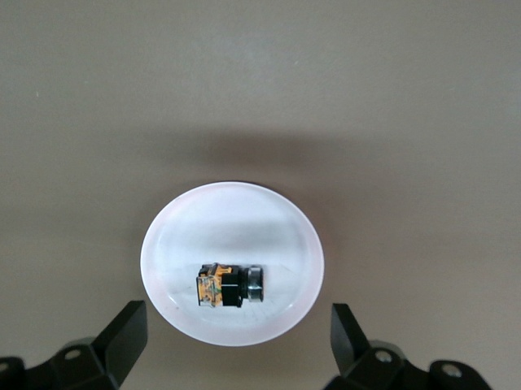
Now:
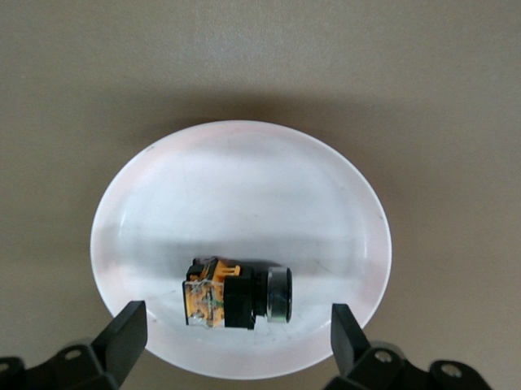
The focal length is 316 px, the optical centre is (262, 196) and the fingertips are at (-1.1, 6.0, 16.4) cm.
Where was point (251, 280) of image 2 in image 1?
[238, 276]
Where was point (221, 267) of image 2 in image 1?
[219, 269]
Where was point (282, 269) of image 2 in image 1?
[257, 269]
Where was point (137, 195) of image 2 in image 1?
[167, 225]
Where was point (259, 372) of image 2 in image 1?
[245, 340]
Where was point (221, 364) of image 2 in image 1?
[220, 334]
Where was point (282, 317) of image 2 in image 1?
[258, 298]
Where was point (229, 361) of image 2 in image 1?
[225, 332]
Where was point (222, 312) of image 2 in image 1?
[221, 296]
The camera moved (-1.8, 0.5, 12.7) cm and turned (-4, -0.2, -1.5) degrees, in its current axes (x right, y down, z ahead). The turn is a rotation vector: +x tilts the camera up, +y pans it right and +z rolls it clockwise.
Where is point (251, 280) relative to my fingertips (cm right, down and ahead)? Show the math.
Match in image 1: (238, 276)
Lens distortion: small
Corrected for the turn = (238, 276) rotated by (4, 0.2, 1.5) degrees = (238, 252)
Disparity in y = 252 − 280 = -28 px
Pixels from centre = 252 − 196 = 56 px
Depth = (focal length × move down − pixels from centre × move ahead) ÷ disparity = (316 × 0.5 − 56 × 12.7) ÷ (-28) = (158 − 711.2) ÷ (-28) = -553.2 ÷ (-28) = 19.8 cm
Right of the camera = (x − centre x) × depth ÷ focal length = (251 − 262) × 19.8 ÷ 316 = -0.7 cm
Down from the camera = (y − centre y) × depth ÷ focal length = (280 − 196) × 19.8 ÷ 316 = 5.3 cm
Offset = (right, down, depth) − fingertips = (-0.7, 5.3, 19.8) − (-1.1, 6.0, 16.4) = (0.4, -0.7, 3.4) cm
Is that point where the fingertips would close? no
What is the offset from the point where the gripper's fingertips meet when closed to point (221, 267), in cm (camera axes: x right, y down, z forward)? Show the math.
Match in image 1: (219, 269)
Lens distortion: small
Corrected for the turn = (219, 269) rotated by (4, 0.2, 1.5) degrees = (219, 245)
Disparity in y = 245 − 267 = -22 px
Pixels from centre = 245 − 196 = 49 px
Depth = (focal length × move down − pixels from centre × move ahead) ÷ disparity = (316 × 0.5 − 49 × 12.7) ÷ (-22) = (158 − 622.3) ÷ (-22) = -464.3 ÷ (-22) = 21.1 cm
Right of the camera = (x − centre x) × depth ÷ focal length = (221 − 262) × 21.1 ÷ 316 = -2.7 cm
Down from the camera = (y − centre y) × depth ÷ focal length = (267 − 196) × 21.1 ÷ 316 = 4.7 cm
Offset = (right, down, depth) − fingertips = (-2.7, 4.7, 21.1) − (-1.1, 6.0, 16.4) = (-1.6, -1.3, 4.7) cm
Is that point where the fingertips would close? no
